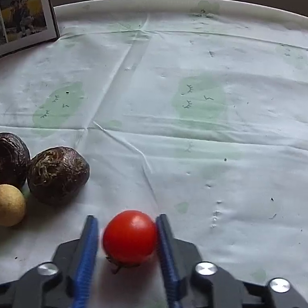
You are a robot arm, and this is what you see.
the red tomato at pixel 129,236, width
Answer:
Looks like 1.0 inches.
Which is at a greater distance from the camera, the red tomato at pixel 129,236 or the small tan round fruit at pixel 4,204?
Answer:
The small tan round fruit is farther.
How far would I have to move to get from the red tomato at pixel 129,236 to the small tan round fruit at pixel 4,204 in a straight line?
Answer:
3.0 inches or so.
